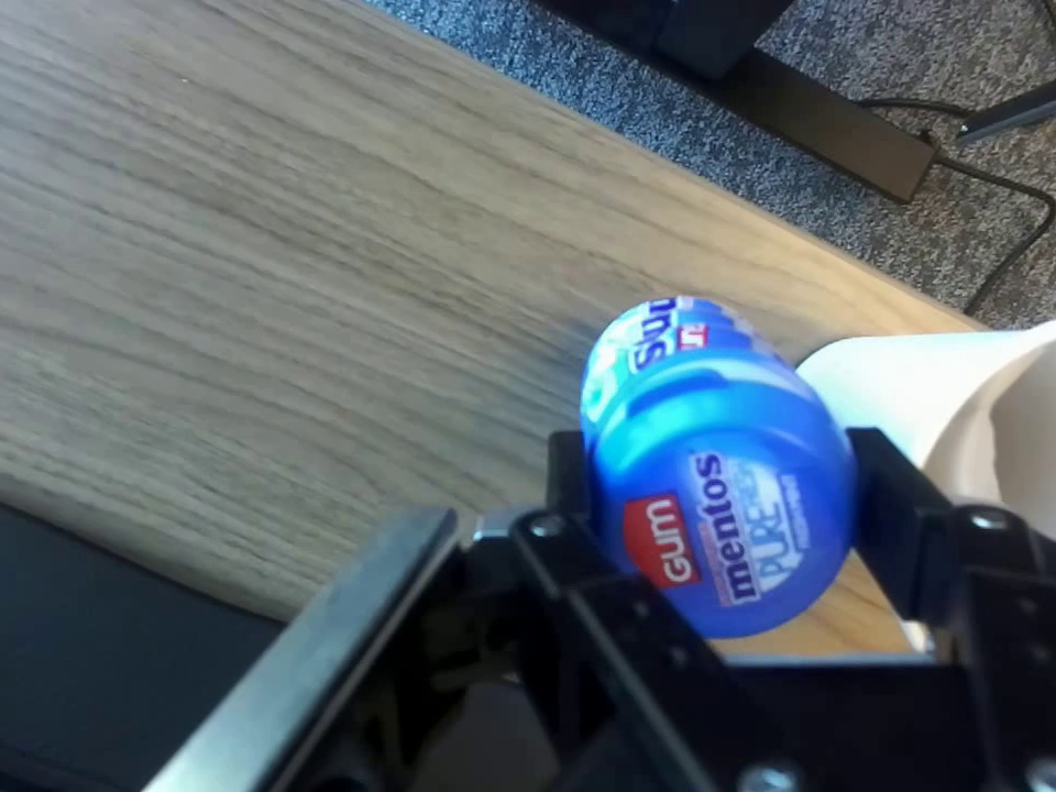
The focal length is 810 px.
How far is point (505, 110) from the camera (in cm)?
25.4
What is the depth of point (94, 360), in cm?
26.0
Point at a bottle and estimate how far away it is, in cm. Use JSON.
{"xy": [714, 438], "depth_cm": 14.2}
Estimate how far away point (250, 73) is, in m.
0.249
